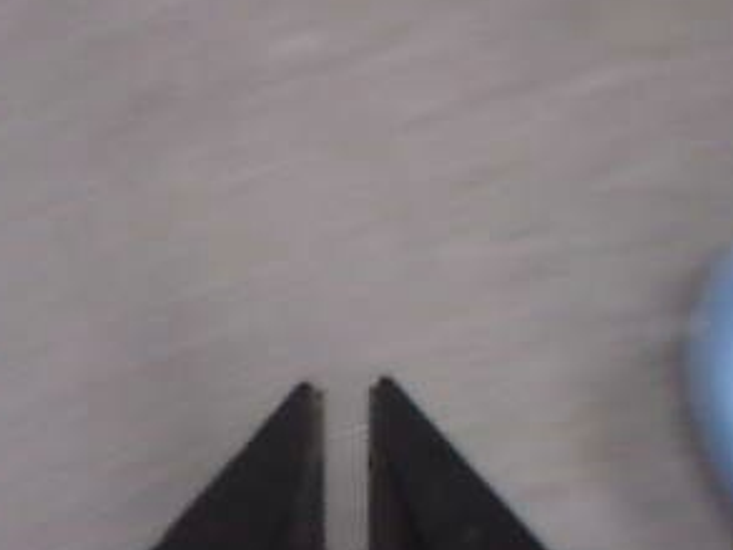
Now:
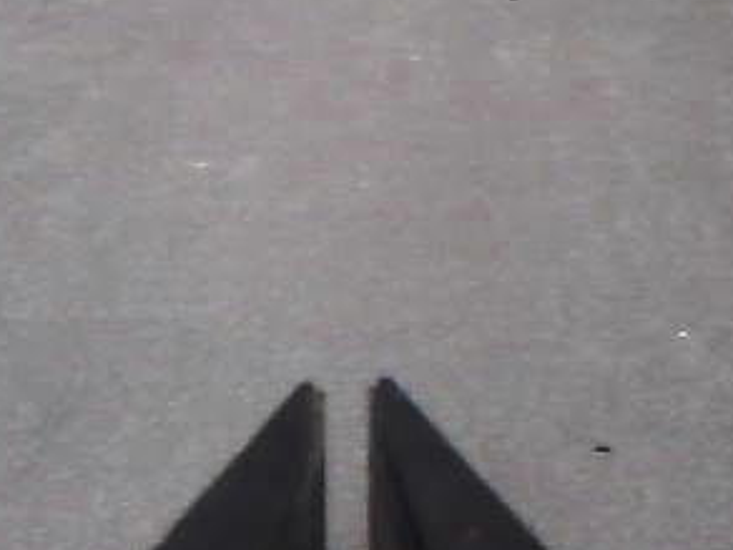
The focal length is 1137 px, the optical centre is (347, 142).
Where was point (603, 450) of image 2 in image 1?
out of view
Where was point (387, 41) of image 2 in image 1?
[60, 190]
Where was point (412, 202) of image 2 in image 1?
[116, 367]
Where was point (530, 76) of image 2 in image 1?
[191, 197]
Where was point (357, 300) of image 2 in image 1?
[89, 486]
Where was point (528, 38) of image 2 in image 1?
[182, 154]
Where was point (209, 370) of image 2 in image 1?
out of view
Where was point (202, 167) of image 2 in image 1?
out of view
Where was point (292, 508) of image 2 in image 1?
on the gripper
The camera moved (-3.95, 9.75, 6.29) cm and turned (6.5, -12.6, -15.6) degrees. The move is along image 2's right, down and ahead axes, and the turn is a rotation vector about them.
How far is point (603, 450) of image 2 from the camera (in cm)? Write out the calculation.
Match in image 1: out of view, so can't triangulate
Depth ≈ 27.1 cm
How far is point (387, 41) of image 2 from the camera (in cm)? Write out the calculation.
Match in image 1: (60, 190)
Lens distortion: small
Without the rotation = (60, 190) rotated by (-6.5, 12.6, 15.6) degrees = (292, 272)
Parallax in y = 272 - 41 = 231 px
Pixels from centre = 272 - 142 = 130 px
Depth = (focal length · move down - pixels from centre · move ahead) / parallax = (1137 · 9.75 - 130 · 6.29) / 231 = (11085.75 - 817.7) / 231 = 10268.05 / 231 = 44.5 cm
